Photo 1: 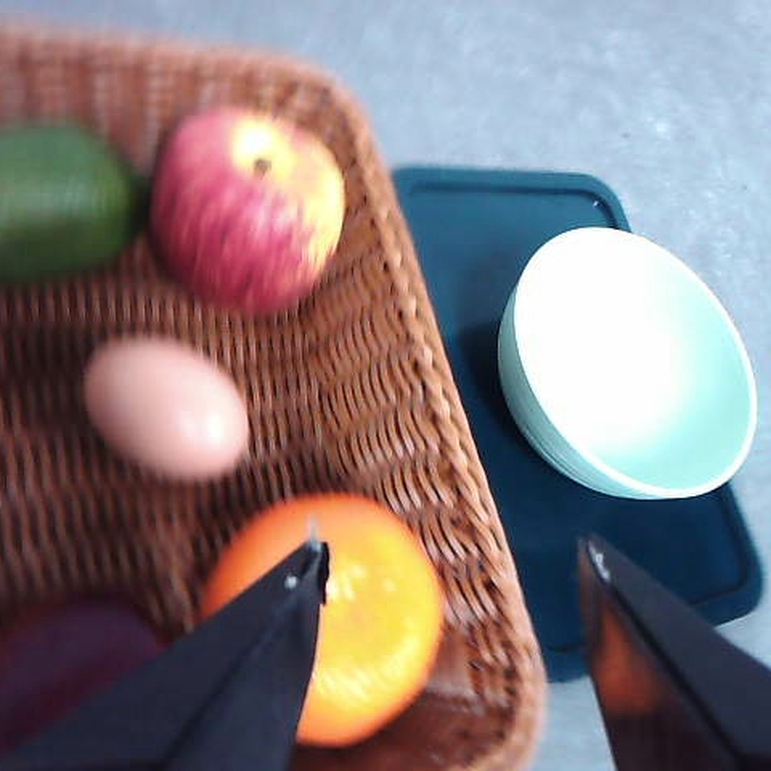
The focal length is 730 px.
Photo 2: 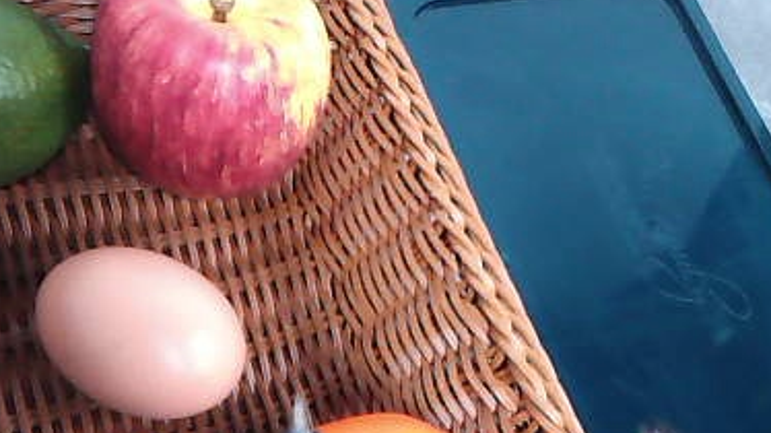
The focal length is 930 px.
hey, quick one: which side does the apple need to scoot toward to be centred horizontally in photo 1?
right
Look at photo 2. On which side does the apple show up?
left
